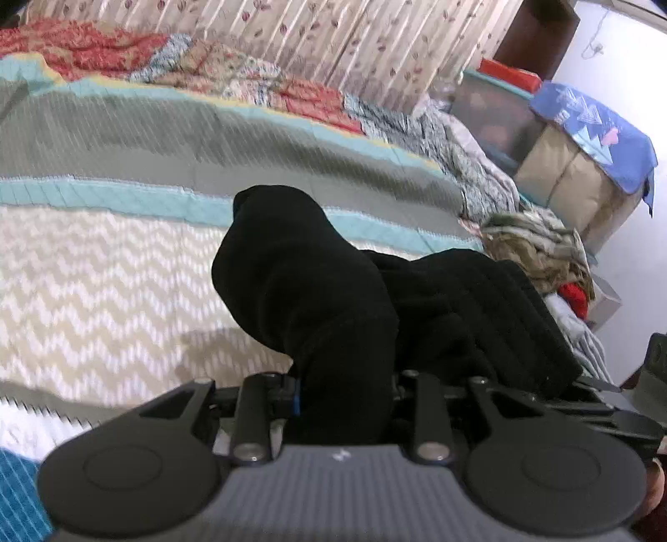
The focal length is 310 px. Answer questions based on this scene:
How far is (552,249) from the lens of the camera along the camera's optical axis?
583 mm

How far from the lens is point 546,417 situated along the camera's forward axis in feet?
0.210

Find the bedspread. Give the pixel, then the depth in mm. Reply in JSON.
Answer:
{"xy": [104, 284], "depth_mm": 258}

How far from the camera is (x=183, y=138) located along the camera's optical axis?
49.0 centimetres

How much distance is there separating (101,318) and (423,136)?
121.4cm

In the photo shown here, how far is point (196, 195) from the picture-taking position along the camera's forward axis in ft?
1.449

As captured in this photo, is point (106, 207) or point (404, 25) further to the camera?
point (404, 25)

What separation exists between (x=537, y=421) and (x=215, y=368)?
0.259m

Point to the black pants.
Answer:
[317,292]

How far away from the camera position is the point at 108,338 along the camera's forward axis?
222 millimetres

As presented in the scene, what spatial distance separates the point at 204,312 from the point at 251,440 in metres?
0.265

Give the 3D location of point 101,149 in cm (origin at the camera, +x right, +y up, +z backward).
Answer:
(-44.5, 25.5, -40.3)

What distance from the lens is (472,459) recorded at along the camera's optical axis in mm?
54

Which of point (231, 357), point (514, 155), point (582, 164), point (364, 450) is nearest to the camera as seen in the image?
point (364, 450)

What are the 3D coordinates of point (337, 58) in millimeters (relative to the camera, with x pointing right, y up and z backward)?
(-18, 991, -1080)

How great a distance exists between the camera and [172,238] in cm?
35.4

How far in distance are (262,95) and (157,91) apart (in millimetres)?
328

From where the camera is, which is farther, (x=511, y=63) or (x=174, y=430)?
(x=511, y=63)

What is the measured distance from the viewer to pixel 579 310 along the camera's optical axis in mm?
573
